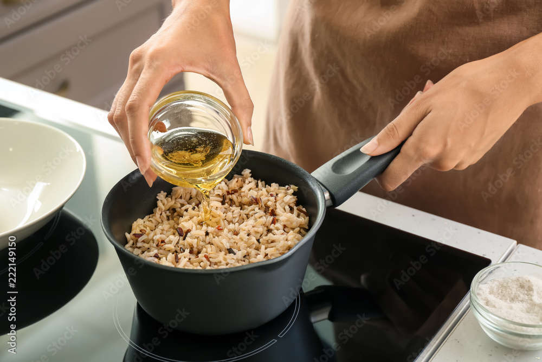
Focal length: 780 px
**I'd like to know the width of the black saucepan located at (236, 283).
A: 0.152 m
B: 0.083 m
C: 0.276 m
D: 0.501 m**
A

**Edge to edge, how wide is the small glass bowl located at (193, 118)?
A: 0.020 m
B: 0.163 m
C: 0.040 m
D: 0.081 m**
D

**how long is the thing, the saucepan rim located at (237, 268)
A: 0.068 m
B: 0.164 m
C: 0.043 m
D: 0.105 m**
B

